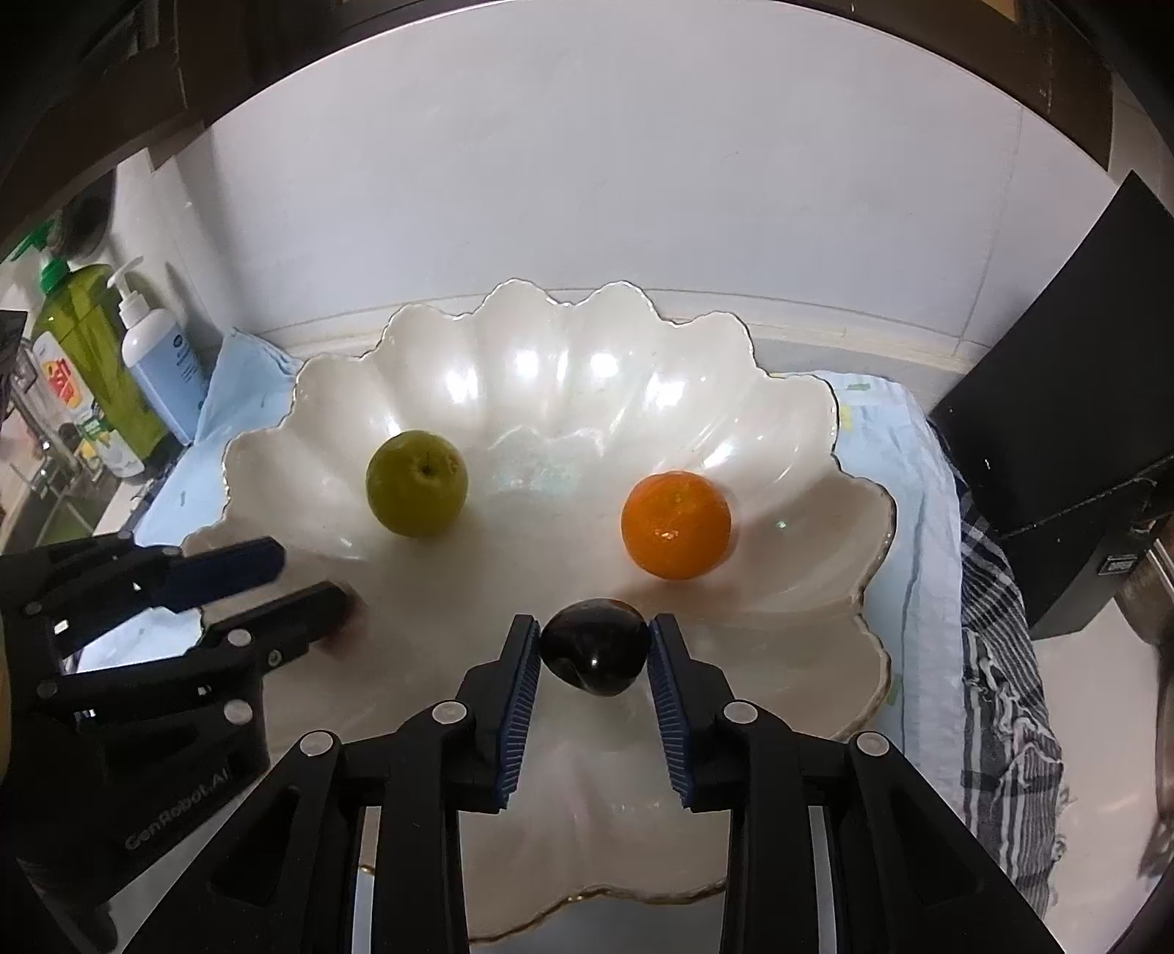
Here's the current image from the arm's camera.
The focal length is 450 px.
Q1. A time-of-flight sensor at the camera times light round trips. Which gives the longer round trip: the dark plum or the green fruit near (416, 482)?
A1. the green fruit

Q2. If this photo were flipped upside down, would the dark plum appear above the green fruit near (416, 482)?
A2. yes

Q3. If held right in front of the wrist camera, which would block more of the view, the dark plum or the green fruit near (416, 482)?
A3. the green fruit

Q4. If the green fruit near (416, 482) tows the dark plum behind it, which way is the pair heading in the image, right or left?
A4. left

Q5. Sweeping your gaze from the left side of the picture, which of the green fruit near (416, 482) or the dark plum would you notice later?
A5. the dark plum

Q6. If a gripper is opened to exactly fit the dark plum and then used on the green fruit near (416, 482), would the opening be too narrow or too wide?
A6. too narrow

